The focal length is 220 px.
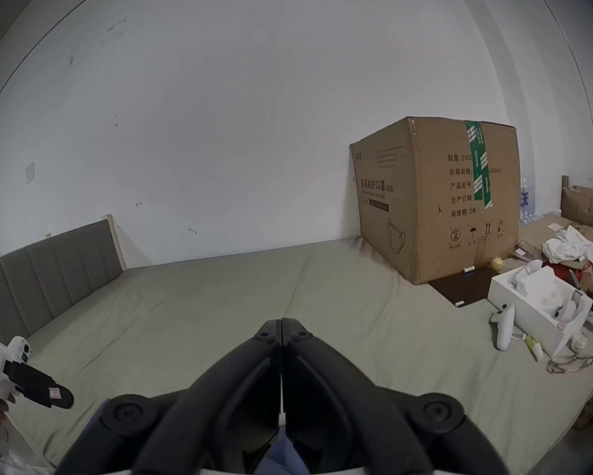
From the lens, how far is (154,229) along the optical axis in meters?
1.143

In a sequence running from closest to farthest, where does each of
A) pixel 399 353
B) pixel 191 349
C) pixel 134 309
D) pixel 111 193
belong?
1. pixel 399 353
2. pixel 191 349
3. pixel 134 309
4. pixel 111 193

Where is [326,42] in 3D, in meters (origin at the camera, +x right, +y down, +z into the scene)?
(0.188, -1.060, 0.899)

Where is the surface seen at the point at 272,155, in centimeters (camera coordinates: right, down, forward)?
(-11.7, -41.8, 107.0)

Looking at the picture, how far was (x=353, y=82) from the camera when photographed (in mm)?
973

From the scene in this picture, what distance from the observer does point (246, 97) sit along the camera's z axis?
3.213 ft

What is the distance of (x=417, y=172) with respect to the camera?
53.7 cm

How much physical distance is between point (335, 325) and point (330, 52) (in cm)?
127.8

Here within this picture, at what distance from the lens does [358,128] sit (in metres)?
1.045

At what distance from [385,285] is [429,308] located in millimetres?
172

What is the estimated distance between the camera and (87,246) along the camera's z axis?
855 mm

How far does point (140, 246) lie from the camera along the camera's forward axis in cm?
116.5

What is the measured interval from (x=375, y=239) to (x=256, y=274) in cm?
54.4

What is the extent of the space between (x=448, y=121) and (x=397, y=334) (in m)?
0.591

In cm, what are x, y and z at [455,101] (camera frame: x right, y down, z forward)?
(101.6, -83.0, 98.4)

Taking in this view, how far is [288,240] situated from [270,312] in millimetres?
628

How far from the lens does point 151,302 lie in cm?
70.2

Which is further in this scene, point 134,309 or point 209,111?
point 209,111

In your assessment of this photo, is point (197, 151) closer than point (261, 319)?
No

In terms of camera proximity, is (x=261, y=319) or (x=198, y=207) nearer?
(x=261, y=319)

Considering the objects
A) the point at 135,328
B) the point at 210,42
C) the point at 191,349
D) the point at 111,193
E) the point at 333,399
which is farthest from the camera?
the point at 111,193

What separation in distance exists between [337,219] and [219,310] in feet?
2.552

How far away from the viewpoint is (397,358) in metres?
0.372
